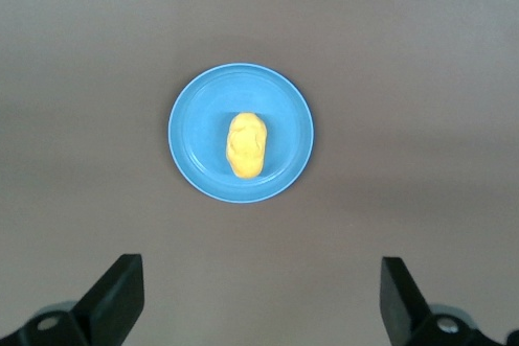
For the fingertips to be even with the plate located at column 285, row 112, the arm must advance 41.1 centimetres.
The up/down offset of the plate located at column 285, row 112 from the tool axis, in the end effector's frame, is 2.1 centimetres up.
Measured left/right from the fingertips, the plate located at column 285, row 112 sits 0.4 centimetres to the right.
